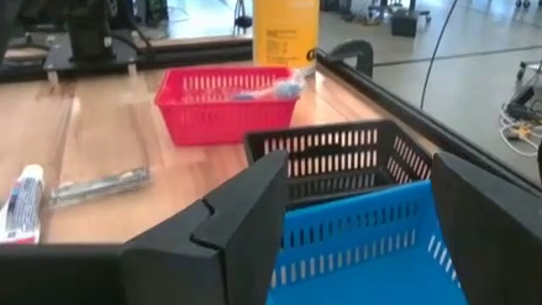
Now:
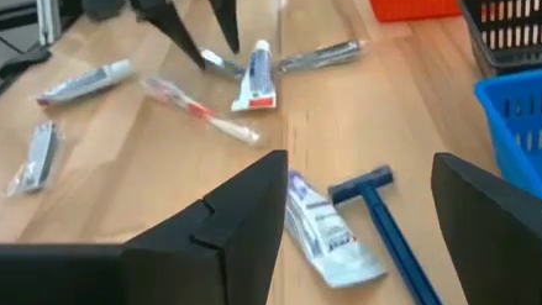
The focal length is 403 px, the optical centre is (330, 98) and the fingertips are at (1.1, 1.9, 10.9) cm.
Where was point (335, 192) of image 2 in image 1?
out of view
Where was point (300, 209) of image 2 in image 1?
out of view
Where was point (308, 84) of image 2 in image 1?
[83, 217]
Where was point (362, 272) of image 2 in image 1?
out of view
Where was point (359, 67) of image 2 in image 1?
[147, 196]
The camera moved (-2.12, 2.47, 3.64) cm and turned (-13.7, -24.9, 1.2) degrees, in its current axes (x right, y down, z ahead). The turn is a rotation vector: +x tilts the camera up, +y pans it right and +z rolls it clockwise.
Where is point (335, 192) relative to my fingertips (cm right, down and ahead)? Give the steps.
Match in image 1: out of view, so can't triangulate
Depth by eye ≈ 24.1 cm
Right of the camera = (x - centre x) × depth / focal length = (335 - 330) × 24.1 / 403 = 0.3 cm
Down from the camera = (y - centre y) × depth / focal length = (192 - 98) × 24.1 / 403 = 5.6 cm
From the fingertips = (right, down, depth) - fingertips = (0.3, 5.6, 24.1) - (1.1, 1.9, 10.9) = (-0.8, 3.7, 13.2) cm
Is that point where the fingertips would close? no
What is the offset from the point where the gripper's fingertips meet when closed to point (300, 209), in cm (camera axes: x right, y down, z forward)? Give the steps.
Match in image 1: out of view, so can't triangulate
Depth by eye ≈ 22.0 cm
Right of the camera = (x - centre x) × depth / focal length = (300 - 330) × 22.0 / 403 = -1.6 cm
Down from the camera = (y - centre y) × depth / focal length = (209 - 98) × 22.0 / 403 = 6.1 cm
From the fingertips = (right, down, depth) - fingertips = (-1.6, 6.1, 22.0) - (1.1, 1.9, 10.9) = (-2.7, 4.2, 11.1) cm
Is that point where the fingertips would close? no
